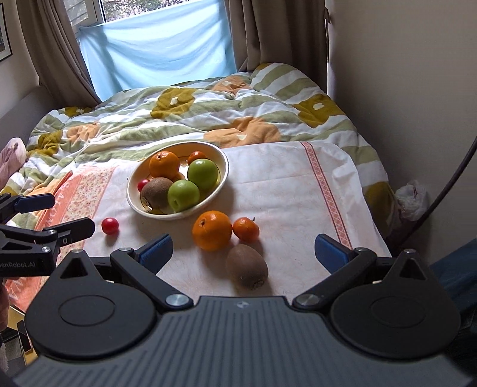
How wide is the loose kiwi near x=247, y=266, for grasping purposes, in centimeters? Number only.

4.9

